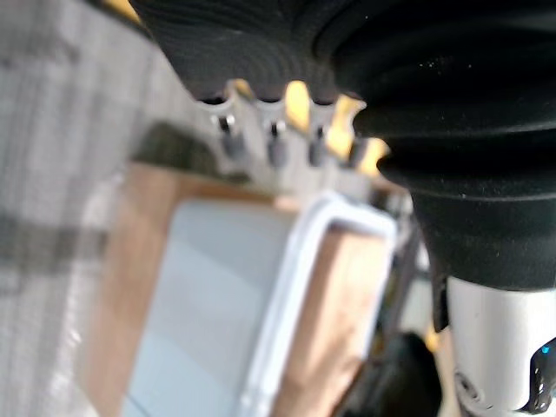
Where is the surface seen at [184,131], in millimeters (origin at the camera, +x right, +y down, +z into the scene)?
(-243, -202, 635)

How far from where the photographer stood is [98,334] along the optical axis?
0.502m

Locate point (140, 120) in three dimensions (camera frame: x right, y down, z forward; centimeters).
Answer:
(-30.7, -20.1, 55.7)

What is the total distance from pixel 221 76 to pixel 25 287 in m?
0.566

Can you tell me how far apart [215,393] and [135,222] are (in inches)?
12.93

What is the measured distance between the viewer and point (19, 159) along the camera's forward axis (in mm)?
420

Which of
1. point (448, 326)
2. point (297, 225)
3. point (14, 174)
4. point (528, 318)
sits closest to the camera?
point (528, 318)

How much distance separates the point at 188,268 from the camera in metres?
0.394

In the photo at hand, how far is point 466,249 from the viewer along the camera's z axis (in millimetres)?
74

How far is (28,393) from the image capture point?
466mm

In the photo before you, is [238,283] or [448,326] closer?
[448,326]

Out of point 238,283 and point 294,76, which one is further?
point 238,283

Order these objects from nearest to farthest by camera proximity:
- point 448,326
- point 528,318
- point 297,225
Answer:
point 528,318
point 448,326
point 297,225

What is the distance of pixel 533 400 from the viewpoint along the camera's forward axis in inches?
3.54

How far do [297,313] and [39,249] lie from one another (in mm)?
464

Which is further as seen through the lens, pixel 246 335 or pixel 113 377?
pixel 113 377

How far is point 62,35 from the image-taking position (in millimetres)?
432

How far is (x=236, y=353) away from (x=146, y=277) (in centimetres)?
23.8

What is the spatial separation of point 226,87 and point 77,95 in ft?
1.751

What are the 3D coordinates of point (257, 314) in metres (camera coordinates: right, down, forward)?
(-0.032, 0.111, 0.298)

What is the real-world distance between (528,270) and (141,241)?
0.522 metres

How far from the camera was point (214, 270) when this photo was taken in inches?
14.17

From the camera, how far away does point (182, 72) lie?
0.088 meters
